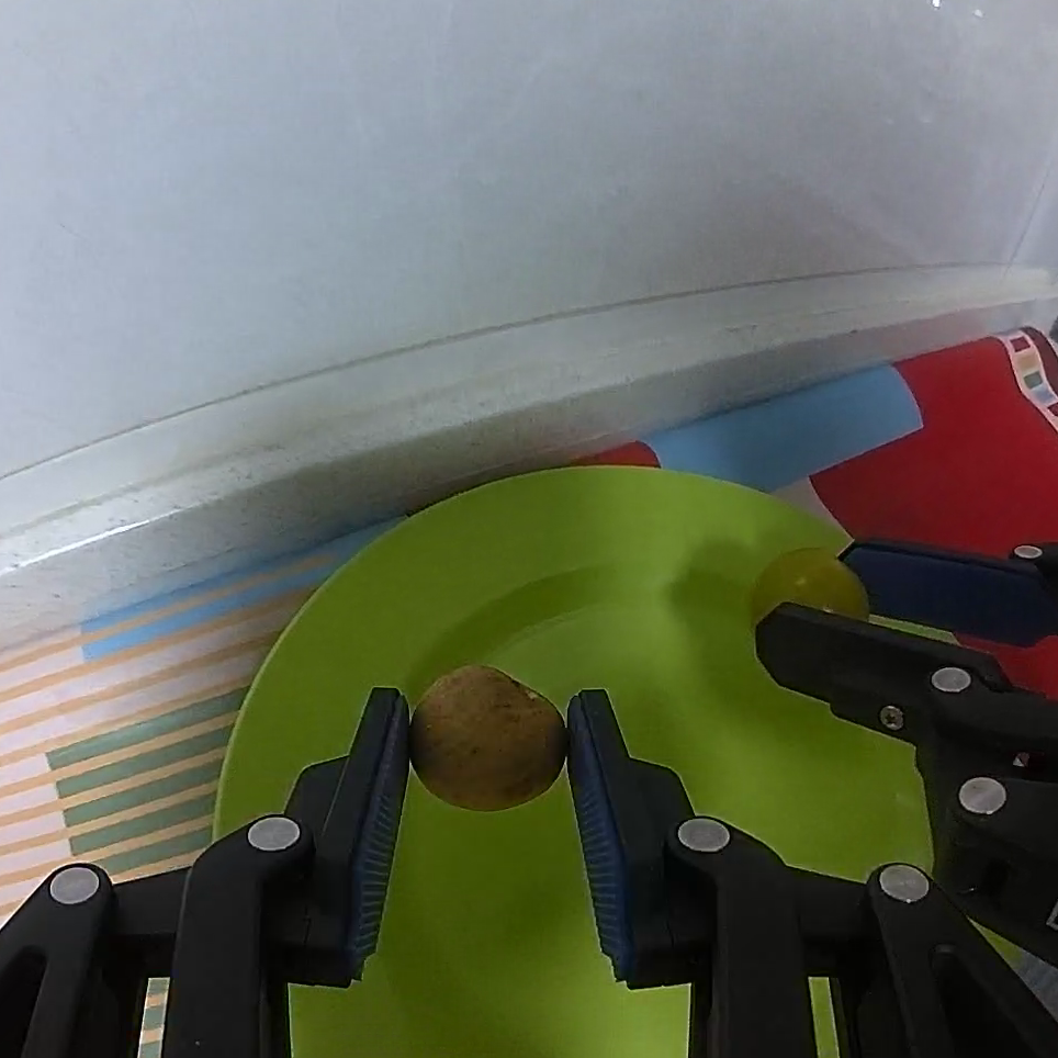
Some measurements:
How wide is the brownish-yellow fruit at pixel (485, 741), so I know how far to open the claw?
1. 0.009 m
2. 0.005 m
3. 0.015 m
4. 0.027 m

4. 0.027 m

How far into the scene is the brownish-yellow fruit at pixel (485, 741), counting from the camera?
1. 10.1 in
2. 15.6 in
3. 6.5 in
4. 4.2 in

4. 4.2 in

